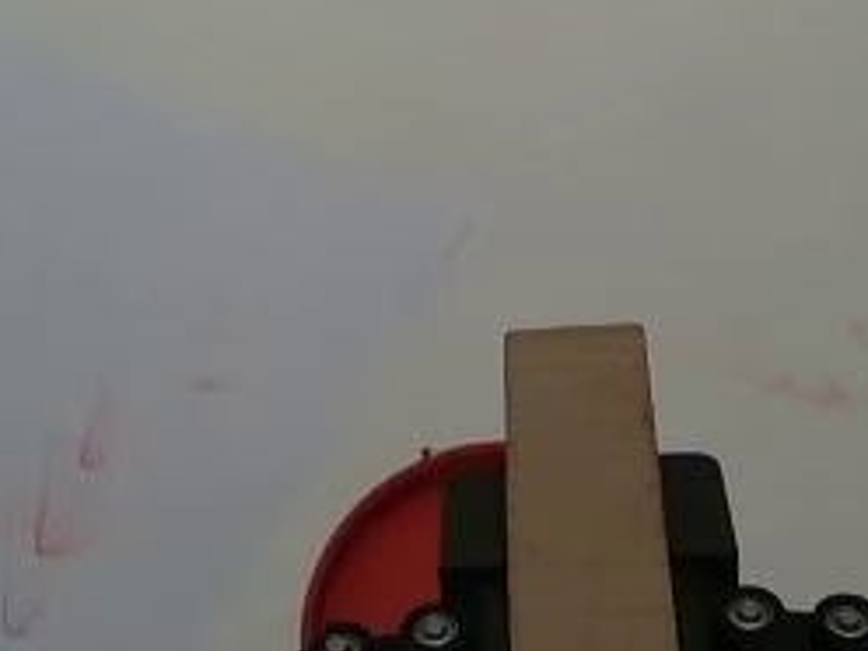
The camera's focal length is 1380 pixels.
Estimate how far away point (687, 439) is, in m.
0.249
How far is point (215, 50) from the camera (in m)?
0.306
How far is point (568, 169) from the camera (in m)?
0.293
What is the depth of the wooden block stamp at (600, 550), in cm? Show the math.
Actual size ~ 1.8 cm
Opposite edges: (504, 554), (668, 548)
Size in the image = sqrt((668 - 504)**2 + (554 - 548)**2) = 164 px
Distance = focal length * actual size / size in the image = 1380 * 1.8 / 164 = 15.1 cm
